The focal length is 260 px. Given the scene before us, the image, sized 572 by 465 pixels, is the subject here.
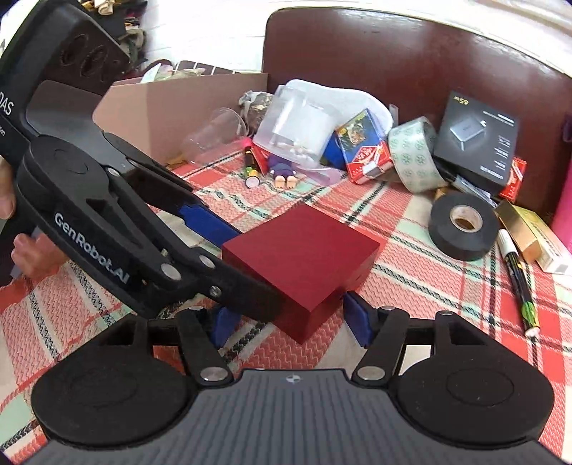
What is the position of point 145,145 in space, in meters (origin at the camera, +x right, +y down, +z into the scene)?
(-0.191, -0.111, 0.292)

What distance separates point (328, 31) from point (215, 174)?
0.295m

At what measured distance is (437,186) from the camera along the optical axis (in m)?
0.285

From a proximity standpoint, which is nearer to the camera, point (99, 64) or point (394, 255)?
point (99, 64)

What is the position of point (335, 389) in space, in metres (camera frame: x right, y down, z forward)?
(0.009, 0.034, 0.050)

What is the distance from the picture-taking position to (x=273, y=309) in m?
0.127

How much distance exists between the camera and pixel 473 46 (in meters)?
0.234

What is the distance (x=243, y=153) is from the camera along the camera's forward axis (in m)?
0.334

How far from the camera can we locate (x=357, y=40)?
0.324 metres

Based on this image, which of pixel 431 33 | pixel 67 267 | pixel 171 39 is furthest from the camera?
pixel 171 39

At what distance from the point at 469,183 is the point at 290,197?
0.727 ft

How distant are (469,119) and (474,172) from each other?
6.8cm

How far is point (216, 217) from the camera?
175 mm

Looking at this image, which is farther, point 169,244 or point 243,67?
point 243,67

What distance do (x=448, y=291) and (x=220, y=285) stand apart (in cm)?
17.7

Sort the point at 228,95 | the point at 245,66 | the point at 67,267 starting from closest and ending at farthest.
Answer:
the point at 67,267
the point at 228,95
the point at 245,66

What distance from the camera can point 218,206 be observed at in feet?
0.823

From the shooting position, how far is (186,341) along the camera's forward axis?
7.0cm

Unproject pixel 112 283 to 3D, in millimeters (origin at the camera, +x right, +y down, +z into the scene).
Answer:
(-57, 16, 69)

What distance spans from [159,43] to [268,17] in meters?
0.409

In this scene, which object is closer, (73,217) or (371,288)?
(73,217)

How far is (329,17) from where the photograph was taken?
32.6 centimetres

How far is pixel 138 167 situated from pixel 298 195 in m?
0.171
